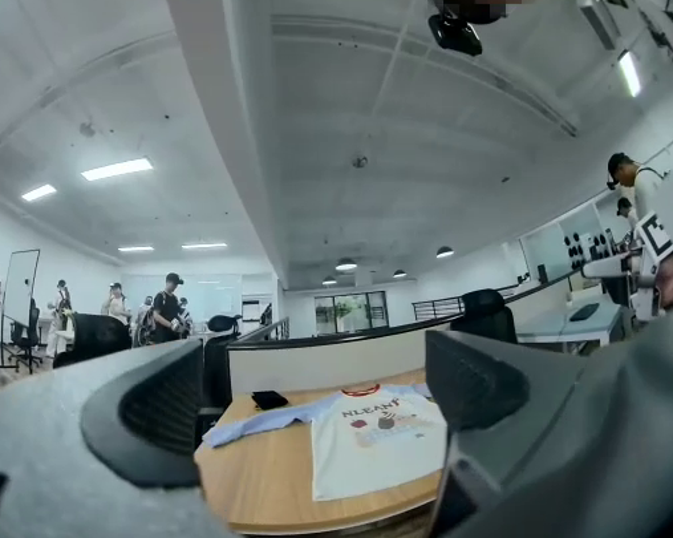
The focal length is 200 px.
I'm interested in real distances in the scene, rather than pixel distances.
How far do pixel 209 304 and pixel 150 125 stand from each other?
433.7cm

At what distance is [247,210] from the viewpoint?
176.2 cm

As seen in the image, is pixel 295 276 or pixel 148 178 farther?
pixel 295 276

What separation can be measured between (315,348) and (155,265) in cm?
618.6

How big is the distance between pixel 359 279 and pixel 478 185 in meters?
4.627

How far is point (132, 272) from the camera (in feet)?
13.961

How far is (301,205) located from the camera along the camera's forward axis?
168.87 inches

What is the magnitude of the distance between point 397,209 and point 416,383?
4696 millimetres

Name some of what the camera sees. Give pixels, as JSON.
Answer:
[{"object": "shirt", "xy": [374, 431]}]

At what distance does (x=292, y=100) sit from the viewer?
1.927m

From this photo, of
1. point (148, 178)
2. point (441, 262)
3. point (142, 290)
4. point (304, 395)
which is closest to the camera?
point (304, 395)

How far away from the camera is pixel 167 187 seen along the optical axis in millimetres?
2924

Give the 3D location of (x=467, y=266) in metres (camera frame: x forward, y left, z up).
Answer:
(5.841, -4.138, -0.004)

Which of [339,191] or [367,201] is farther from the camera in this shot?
[367,201]

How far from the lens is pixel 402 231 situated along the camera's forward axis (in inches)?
249.28

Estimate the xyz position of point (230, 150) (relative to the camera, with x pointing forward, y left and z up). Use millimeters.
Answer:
(1006, 654, 725)

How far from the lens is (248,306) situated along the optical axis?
207.98 inches

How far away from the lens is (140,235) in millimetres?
4152
